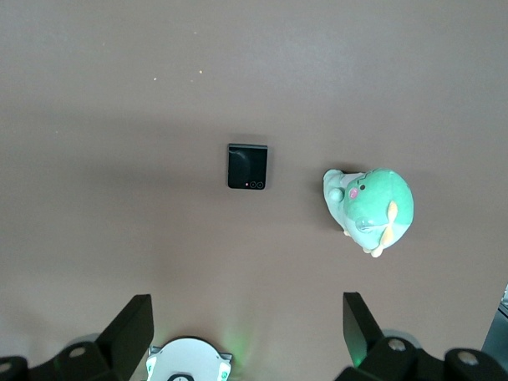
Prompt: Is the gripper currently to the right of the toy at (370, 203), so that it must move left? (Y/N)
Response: N

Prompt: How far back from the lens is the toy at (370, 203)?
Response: 460mm

